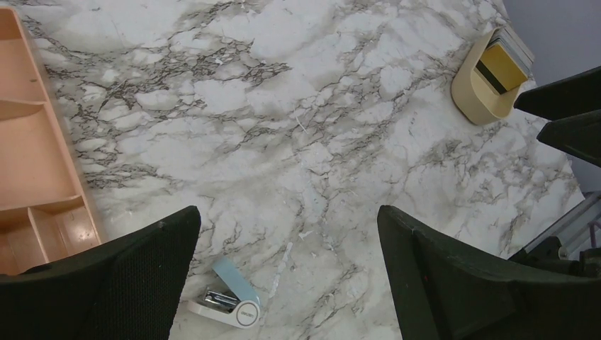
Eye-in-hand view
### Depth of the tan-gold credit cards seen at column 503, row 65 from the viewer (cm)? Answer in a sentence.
The distance between the lens and the tan-gold credit cards seen at column 503, row 65 is 52.0 cm.

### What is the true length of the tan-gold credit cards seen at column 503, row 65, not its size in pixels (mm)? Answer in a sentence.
At its longest, the tan-gold credit cards seen at column 503, row 65 measures roughly 85 mm.

